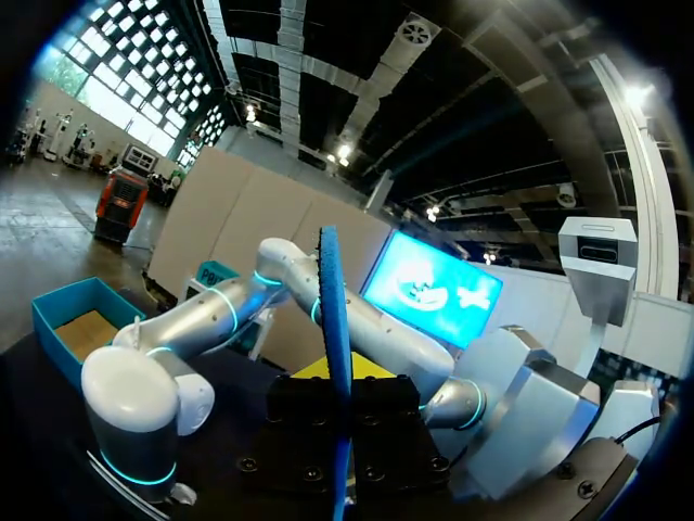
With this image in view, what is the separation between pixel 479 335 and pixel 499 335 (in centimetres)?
143.0

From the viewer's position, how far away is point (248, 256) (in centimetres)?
214.4

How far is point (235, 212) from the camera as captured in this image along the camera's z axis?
2.128m

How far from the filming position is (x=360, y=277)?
219.6 centimetres

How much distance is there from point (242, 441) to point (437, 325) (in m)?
1.629

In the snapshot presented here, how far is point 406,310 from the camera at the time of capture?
5.972 ft

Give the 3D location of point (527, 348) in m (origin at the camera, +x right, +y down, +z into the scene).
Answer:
(0.382, 0.174, 0.344)

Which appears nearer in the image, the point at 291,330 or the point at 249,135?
the point at 291,330

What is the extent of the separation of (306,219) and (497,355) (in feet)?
6.564

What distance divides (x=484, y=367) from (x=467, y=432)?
164mm

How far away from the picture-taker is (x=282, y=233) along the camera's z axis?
2156 millimetres

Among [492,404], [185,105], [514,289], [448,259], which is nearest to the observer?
[492,404]

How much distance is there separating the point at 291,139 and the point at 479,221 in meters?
7.341

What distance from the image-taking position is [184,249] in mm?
2088

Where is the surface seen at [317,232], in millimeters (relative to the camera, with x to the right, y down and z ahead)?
(-268, -316, 2166)

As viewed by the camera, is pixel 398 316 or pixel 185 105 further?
pixel 185 105

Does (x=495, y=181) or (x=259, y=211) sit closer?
(x=259, y=211)

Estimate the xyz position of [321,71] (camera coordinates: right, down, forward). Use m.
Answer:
(-0.522, -4.277, 3.668)

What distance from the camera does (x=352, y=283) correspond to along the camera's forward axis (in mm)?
2197

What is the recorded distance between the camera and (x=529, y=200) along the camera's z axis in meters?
4.353

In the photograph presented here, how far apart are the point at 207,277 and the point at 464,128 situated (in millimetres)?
5233

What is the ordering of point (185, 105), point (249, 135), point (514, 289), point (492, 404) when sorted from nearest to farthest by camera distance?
point (492, 404) < point (514, 289) < point (185, 105) < point (249, 135)

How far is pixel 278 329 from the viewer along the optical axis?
6.998ft
